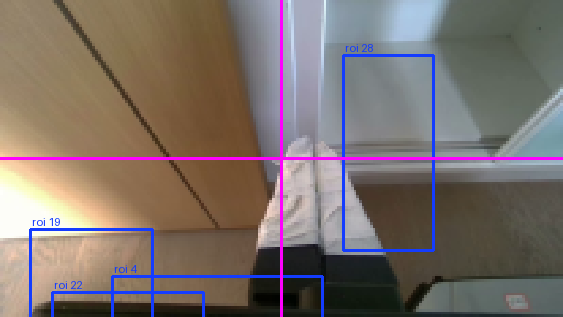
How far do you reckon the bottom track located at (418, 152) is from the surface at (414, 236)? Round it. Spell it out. twenty-five centimetres
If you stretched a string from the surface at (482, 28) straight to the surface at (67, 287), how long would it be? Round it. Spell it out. one hundred sixty-seven centimetres
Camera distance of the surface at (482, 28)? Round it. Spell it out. one hundred eleven centimetres
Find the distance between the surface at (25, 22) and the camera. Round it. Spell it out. twenty-nine centimetres
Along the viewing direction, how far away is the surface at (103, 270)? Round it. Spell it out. eighty centimetres
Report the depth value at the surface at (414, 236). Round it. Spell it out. eighty centimetres
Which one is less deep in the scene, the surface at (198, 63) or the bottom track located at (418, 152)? the surface at (198, 63)
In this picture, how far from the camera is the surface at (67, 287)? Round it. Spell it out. seventy-eight centimetres
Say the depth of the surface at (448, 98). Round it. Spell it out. ninety-seven centimetres
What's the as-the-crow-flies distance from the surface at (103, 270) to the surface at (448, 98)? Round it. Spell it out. one hundred twenty centimetres
